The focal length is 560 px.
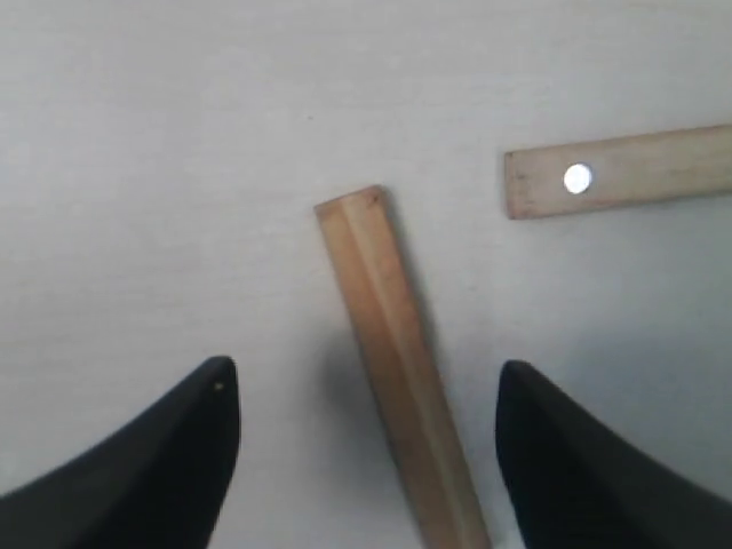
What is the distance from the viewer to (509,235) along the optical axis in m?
0.158

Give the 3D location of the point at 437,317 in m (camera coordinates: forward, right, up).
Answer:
(0.159, 0.021, -0.019)

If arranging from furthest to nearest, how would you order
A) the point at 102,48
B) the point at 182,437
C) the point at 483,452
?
the point at 483,452, the point at 102,48, the point at 182,437

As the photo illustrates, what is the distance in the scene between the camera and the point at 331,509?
163 millimetres

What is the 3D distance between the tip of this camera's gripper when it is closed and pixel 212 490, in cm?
3.6

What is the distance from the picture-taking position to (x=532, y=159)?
15.4 centimetres

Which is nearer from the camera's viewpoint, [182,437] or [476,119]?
[182,437]

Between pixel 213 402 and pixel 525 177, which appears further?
pixel 525 177

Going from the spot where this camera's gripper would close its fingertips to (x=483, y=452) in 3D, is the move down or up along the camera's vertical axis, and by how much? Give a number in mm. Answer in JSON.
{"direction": "down", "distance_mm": 27}

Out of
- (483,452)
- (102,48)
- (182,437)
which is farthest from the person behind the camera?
(483,452)

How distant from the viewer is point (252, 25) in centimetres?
14.6

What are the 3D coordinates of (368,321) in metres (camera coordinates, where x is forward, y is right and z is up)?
(0.156, 0.001, -0.020)

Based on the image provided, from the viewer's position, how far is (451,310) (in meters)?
0.160

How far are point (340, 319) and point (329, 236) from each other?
0.024m

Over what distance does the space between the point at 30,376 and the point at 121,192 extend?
0.055 meters

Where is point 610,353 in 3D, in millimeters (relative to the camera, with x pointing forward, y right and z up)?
(164, 71, -30)

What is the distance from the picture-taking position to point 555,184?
15.4cm

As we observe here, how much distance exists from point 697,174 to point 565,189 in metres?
0.037

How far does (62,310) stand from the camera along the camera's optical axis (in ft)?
0.495

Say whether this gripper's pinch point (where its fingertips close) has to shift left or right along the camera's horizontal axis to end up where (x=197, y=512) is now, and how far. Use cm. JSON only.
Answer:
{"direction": "left", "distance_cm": 3.0}

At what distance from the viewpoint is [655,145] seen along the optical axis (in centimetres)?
15.5

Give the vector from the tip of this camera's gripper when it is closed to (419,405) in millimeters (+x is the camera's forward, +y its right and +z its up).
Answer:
(37, 14, -12)

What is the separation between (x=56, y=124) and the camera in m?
0.145

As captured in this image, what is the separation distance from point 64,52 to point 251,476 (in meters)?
0.123

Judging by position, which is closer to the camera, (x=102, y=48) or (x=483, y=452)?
(x=102, y=48)

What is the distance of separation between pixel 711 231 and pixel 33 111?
0.186 m

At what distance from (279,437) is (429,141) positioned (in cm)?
9.3
